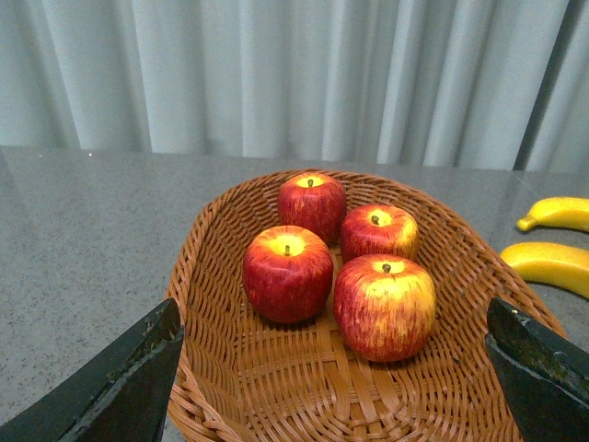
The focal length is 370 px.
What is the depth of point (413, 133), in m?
0.660
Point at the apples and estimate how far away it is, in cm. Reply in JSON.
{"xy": [385, 306], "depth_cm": 22.3}
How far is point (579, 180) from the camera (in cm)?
61.4
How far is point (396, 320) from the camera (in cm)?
22.2
